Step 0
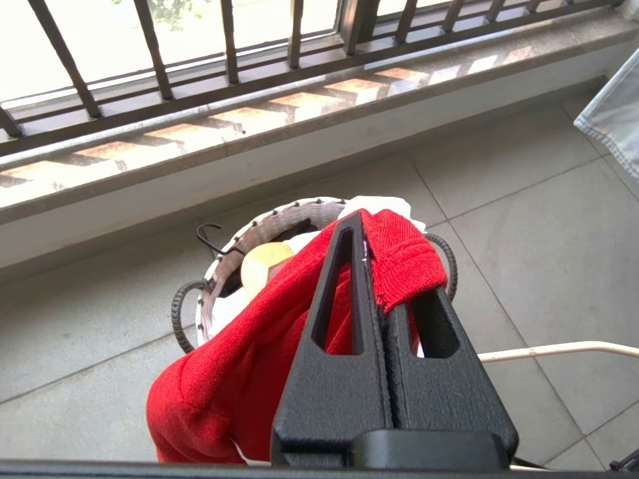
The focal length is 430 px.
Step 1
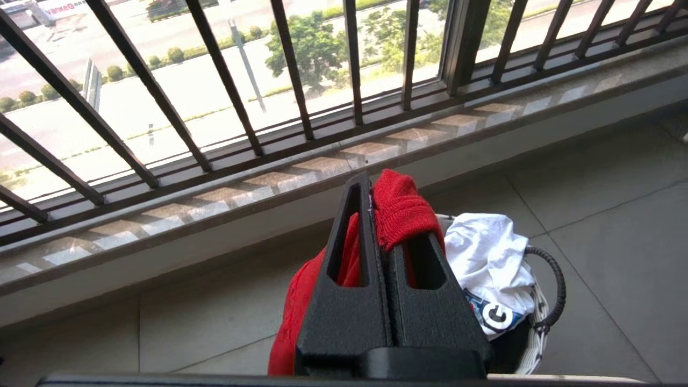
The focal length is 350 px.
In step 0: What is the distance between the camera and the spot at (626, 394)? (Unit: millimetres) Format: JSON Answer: {"answer_mm": 1014}
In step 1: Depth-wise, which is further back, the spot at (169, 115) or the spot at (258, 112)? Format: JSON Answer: {"answer": "spot at (258, 112)"}
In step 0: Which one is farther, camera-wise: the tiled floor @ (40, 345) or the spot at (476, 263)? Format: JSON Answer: {"answer": "spot at (476, 263)"}
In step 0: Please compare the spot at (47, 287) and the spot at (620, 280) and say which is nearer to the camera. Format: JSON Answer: {"answer": "spot at (47, 287)"}
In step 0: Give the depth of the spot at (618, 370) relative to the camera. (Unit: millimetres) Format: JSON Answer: {"answer_mm": 1039}
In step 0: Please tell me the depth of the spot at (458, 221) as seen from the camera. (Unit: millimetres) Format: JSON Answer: {"answer_mm": 1181}
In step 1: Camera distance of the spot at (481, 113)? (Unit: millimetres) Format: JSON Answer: {"answer_mm": 999}
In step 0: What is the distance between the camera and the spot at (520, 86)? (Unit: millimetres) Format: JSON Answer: {"answer_mm": 1265}
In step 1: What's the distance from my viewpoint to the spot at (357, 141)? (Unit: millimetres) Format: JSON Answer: {"answer_mm": 952}
